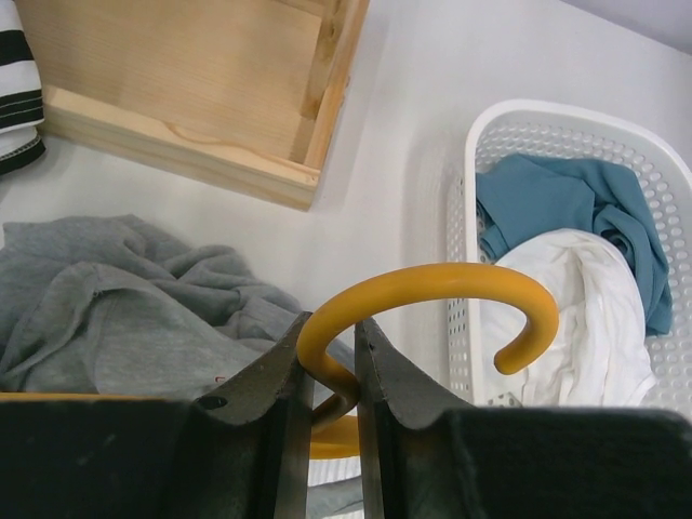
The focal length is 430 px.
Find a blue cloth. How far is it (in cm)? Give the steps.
Location: (530, 197)
Edges: (480, 174), (667, 266)
Apparent size = √((667 - 480)² + (266 - 174)²) = 208 px
True size ≈ 18.9 cm
Depth = focal length · true size / apparent size = 430 · 18.9 / 208 = 39.1 cm
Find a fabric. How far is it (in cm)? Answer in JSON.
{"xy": [597, 362], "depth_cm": 34.6}
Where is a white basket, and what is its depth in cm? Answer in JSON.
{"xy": [513, 127], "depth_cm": 38.5}
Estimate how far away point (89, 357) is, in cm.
24.3
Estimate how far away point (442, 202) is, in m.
0.423
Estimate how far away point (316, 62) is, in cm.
34.1
